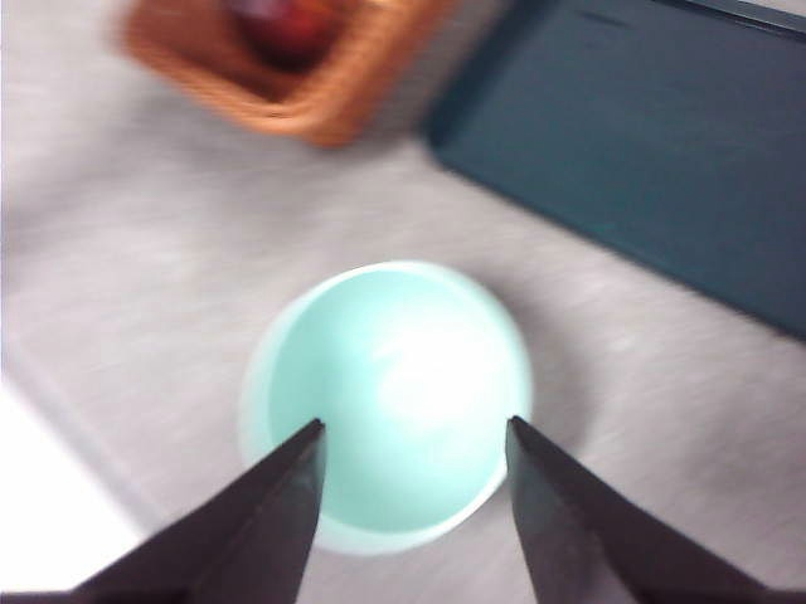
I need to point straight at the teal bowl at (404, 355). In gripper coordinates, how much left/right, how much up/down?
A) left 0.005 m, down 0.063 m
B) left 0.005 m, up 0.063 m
A) left 0.005 m, down 0.063 m
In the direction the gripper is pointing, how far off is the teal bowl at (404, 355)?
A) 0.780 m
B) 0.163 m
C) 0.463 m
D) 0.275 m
B) 0.163 m
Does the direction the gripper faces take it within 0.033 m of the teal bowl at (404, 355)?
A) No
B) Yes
A) No
